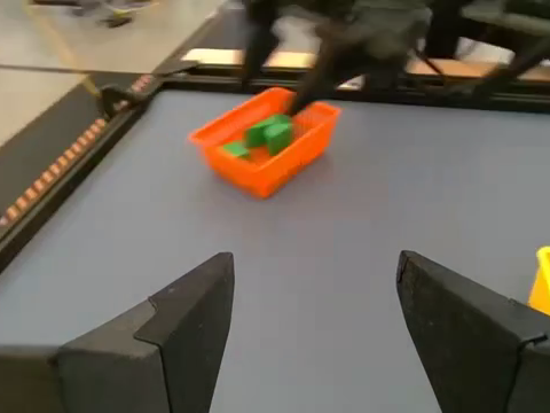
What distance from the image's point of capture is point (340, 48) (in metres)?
0.273

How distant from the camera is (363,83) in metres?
0.568

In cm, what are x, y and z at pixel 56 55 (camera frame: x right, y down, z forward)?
(-182.7, -126.0, 312.2)

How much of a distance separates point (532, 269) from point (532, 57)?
313mm

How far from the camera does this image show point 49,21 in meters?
3.741

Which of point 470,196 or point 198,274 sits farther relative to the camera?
point 470,196

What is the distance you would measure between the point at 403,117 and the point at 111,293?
1.462 feet

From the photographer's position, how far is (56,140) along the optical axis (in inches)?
87.04

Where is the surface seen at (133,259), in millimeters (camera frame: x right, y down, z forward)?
(-145, 55, 382)

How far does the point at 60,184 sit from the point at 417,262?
1.550ft

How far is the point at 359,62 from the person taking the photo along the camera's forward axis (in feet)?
0.934

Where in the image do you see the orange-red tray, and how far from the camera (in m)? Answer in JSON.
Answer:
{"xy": [262, 145], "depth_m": 0.492}

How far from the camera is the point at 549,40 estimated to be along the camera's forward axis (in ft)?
1.552

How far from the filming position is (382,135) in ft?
1.676

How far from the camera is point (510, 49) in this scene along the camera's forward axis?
64.8 cm

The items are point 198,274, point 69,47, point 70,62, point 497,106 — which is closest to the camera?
point 198,274

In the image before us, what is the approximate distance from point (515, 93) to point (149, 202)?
0.541 meters

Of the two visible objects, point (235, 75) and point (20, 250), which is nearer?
point (20, 250)
